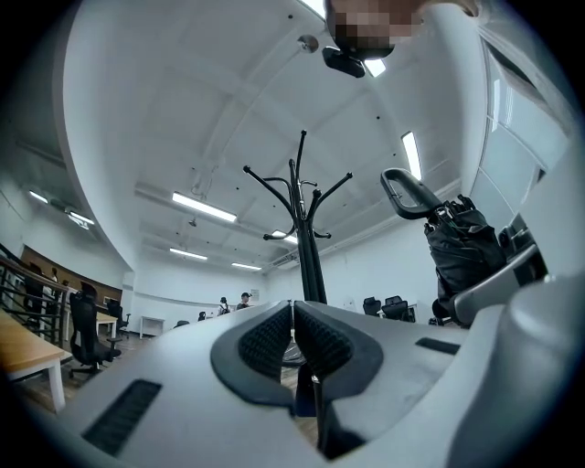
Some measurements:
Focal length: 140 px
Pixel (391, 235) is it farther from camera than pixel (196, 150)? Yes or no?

Yes

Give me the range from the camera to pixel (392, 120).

4.2 ft

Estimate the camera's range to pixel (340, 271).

10.8 ft

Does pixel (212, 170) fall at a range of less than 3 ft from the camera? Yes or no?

No

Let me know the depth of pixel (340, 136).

5.0 ft

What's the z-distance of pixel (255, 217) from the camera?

8.6 ft

